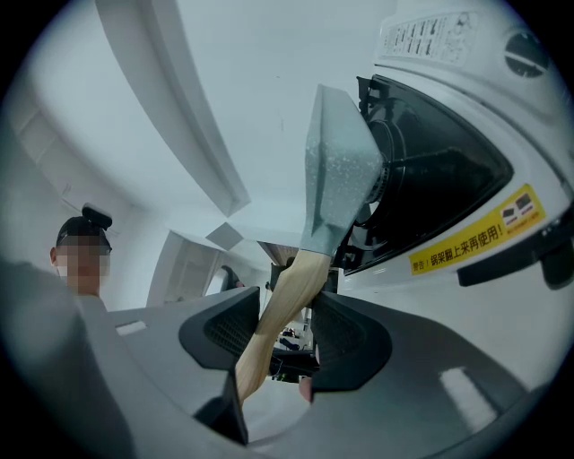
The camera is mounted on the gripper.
With the handle located at (289, 291) set to zero depth, the surface at (202, 227) sits at 0.868 m.
As the crow flies, the surface at (274, 270) to the handle located at (289, 291) is 1.098 m.
Measured from the camera, the surface at (169, 242) is 1.064 m away.
The z-distance from the camera to the surface at (284, 281) is 0.085 m.
The camera's distance to the surface at (193, 135) comes out to 0.501 m.
Of the pair the surface at (274, 270) and the surface at (191, 248), the one farther out is the surface at (191, 248).
The estimated depth of the surface at (174, 213) from the camera is 1.017 m.
